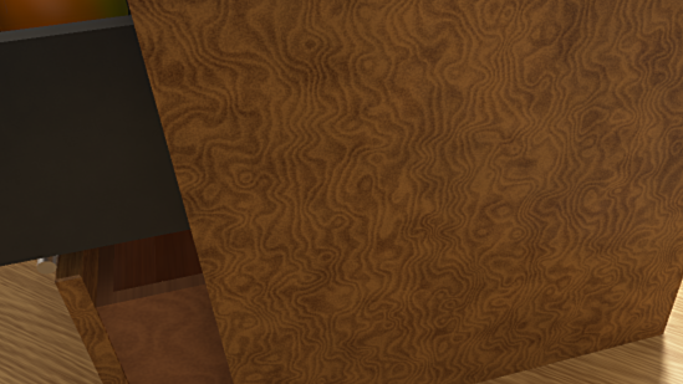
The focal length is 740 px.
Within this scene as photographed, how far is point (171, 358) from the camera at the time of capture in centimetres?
43.2

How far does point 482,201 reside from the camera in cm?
37.2

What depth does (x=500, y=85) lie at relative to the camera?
0.325 m

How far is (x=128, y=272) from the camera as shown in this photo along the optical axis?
0.451m

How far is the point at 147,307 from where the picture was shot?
40.1cm

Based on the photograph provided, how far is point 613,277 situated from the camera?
1.449ft

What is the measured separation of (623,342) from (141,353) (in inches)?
12.12

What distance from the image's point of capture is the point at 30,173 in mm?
331

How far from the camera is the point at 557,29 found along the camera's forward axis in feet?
1.020

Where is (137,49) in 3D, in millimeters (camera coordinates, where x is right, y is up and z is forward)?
(-80, 57, 302)

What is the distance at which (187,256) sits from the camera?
1.855ft

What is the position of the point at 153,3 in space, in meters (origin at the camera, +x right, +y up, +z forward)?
(-0.066, 0.067, 0.269)

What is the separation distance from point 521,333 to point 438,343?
0.183 feet

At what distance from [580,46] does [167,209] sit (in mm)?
204

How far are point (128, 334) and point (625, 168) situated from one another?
10.88 inches

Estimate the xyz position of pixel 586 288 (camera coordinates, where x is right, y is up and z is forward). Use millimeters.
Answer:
(149, -59, 443)
